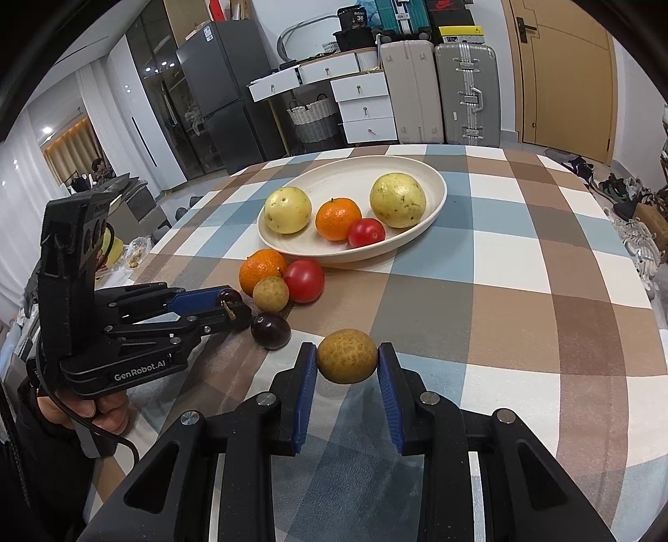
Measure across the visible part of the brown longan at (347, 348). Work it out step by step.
Real size ≈ 2.7 cm
Opposite edges: (347, 328), (347, 384)
Apparent size = 384 - 328 = 56 px
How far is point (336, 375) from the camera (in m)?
0.115
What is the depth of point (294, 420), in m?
0.071
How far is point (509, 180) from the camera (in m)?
0.284
